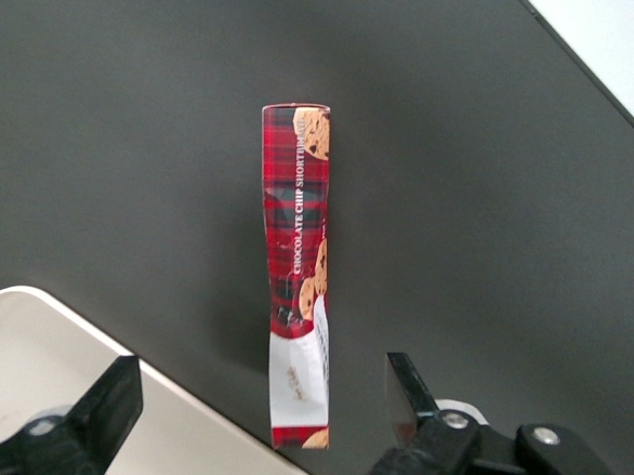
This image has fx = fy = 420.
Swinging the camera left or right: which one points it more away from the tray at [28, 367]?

Right.

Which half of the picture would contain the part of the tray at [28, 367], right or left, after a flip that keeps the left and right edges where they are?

Left.

